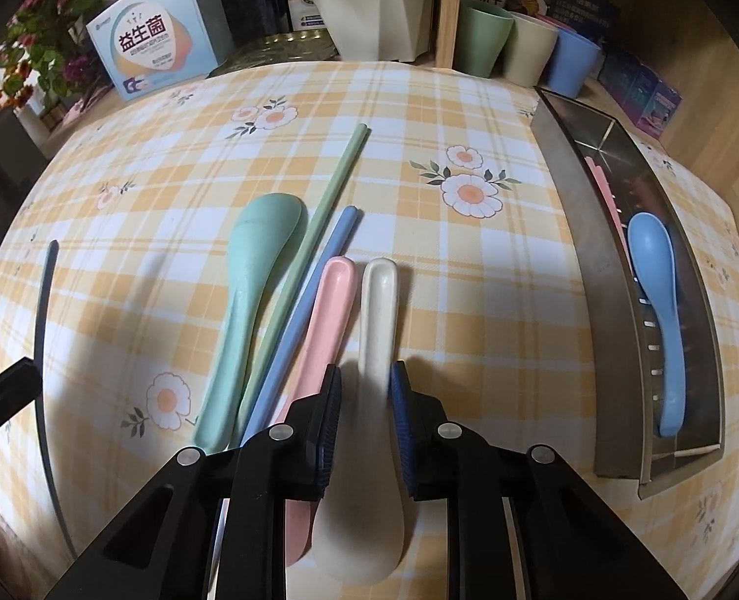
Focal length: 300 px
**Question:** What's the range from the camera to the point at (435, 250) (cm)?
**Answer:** 16

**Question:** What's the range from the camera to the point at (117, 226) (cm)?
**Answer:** 17

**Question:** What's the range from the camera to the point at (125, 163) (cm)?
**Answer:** 21

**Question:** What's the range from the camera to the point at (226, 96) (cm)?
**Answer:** 25

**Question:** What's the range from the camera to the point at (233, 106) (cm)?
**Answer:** 23

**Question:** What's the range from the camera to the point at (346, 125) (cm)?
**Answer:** 20

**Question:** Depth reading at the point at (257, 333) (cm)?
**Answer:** 14

